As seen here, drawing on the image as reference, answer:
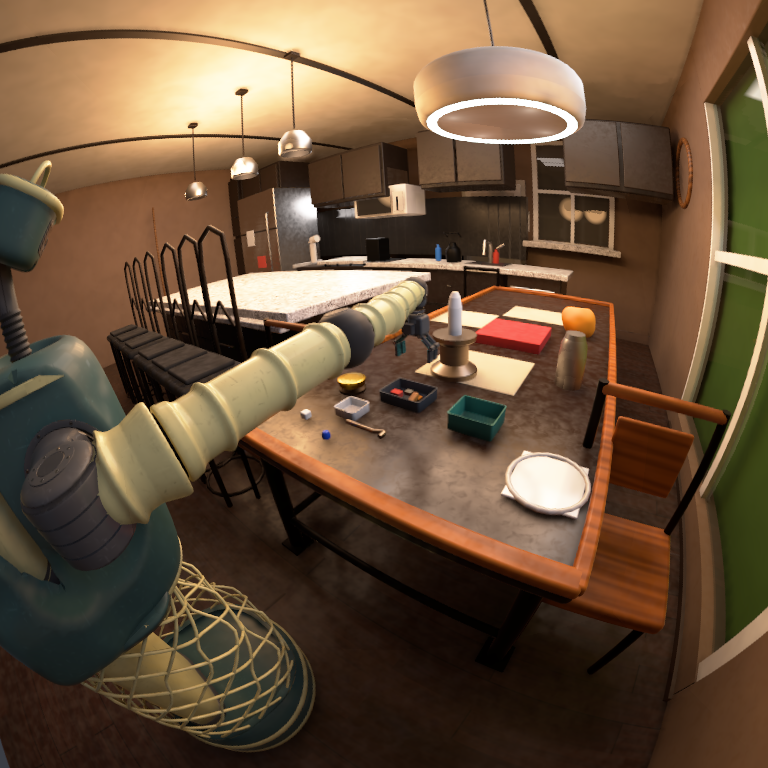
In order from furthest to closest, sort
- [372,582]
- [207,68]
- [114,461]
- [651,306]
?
1. [651,306]
2. [207,68]
3. [372,582]
4. [114,461]

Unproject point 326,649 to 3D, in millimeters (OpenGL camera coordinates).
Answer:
(-220, -1014, -1002)

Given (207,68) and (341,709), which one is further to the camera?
(207,68)

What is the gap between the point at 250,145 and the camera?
13.131 ft

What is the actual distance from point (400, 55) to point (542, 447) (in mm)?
3142

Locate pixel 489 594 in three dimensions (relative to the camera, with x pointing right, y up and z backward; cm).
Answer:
(44.3, -88.3, -118.3)

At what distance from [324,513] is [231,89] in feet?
11.993

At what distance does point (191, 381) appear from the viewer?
4.708ft

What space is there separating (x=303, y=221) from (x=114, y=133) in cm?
341.4

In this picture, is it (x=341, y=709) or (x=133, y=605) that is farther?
(x=341, y=709)

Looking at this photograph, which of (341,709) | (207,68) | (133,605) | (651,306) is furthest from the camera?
(651,306)

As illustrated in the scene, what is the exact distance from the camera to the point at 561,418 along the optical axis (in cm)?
104.2

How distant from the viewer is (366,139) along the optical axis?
4585 millimetres

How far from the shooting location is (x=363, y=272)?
3.059 m

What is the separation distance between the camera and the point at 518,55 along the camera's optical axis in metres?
0.846

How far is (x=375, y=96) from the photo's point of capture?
282.0cm

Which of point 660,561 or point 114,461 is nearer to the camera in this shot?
point 114,461

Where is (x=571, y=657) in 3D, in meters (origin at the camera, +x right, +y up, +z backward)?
(0.707, -1.032, -0.840)

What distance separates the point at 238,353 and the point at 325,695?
2.303 metres

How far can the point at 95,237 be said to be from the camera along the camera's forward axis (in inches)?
141.03

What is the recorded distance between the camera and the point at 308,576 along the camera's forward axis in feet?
4.353

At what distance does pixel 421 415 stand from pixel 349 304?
1.292m

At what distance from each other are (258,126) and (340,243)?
9.680 feet
